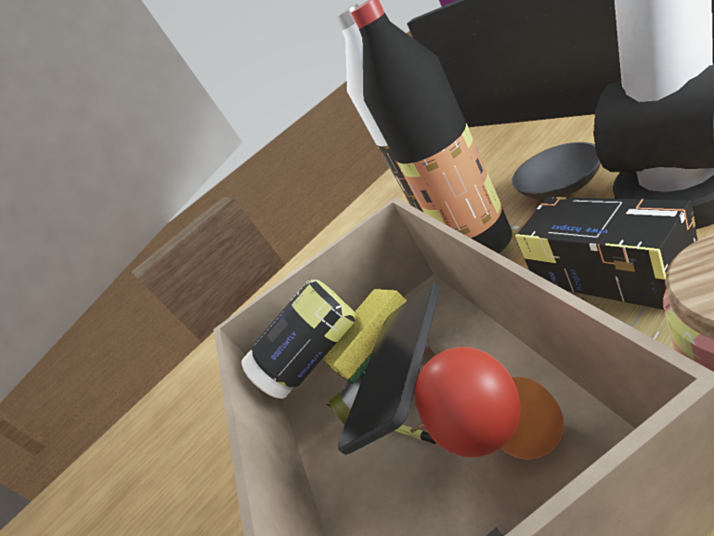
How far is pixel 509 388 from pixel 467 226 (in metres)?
0.281

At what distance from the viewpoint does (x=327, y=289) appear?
18.64 inches

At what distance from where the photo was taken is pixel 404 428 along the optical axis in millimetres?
429

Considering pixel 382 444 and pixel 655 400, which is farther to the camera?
pixel 382 444

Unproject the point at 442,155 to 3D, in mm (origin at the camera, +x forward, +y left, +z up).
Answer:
(494, -91, 120)

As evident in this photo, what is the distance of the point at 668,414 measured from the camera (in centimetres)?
21.8

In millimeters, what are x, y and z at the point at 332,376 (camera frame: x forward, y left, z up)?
(548, 28, -128)

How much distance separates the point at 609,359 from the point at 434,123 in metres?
0.287

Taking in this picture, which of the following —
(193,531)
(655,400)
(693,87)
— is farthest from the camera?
(193,531)

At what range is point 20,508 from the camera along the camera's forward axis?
140.8cm

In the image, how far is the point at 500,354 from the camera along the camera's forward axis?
0.446 m

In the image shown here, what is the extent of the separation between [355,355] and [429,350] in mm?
73

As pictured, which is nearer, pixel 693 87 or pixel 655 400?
pixel 655 400

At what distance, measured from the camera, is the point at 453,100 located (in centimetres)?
48.8

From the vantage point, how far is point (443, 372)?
298 mm

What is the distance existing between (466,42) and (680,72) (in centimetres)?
54.6

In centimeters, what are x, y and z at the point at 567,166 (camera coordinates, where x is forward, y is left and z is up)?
(62.3, -28.5, 13.7)

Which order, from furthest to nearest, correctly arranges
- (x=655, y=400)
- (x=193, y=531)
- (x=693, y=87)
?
(x=193, y=531) → (x=693, y=87) → (x=655, y=400)

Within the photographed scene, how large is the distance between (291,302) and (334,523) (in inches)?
7.94

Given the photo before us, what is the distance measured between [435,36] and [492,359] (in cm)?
79.5

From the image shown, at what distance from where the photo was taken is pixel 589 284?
43.7 centimetres

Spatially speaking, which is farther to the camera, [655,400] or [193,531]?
[193,531]

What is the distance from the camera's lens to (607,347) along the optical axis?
0.946ft
